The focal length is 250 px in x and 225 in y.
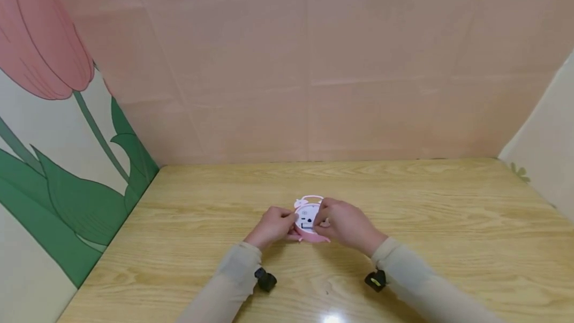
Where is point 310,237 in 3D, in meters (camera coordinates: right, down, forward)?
(0.049, 0.181, 0.566)

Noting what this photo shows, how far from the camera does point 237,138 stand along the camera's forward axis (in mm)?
739

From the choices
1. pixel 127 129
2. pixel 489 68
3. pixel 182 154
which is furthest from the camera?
pixel 182 154

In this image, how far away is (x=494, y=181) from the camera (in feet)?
2.35

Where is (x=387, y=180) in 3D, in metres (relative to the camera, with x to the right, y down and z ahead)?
(0.265, 0.055, 0.720)

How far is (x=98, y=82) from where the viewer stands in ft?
1.83

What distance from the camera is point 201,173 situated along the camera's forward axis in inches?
30.76

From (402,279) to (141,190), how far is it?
26.60 inches

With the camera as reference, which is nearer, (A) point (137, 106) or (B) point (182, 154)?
(A) point (137, 106)

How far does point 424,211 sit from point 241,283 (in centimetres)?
45.3

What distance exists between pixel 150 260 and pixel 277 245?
0.919 ft

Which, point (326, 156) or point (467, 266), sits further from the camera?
point (326, 156)

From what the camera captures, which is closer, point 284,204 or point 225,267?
point 225,267

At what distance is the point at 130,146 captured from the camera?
26.17 inches

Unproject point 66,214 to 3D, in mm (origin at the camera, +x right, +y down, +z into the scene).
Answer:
(-426, 116, 452)

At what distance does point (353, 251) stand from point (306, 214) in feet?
0.40

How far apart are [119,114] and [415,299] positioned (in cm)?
75.4

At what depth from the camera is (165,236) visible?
0.59m

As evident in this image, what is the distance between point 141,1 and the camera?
46.2cm

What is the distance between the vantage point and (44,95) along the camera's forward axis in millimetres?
423

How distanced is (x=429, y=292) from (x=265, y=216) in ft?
0.95

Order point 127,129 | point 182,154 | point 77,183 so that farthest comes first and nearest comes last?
point 182,154
point 127,129
point 77,183

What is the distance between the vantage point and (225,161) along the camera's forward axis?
0.81 meters
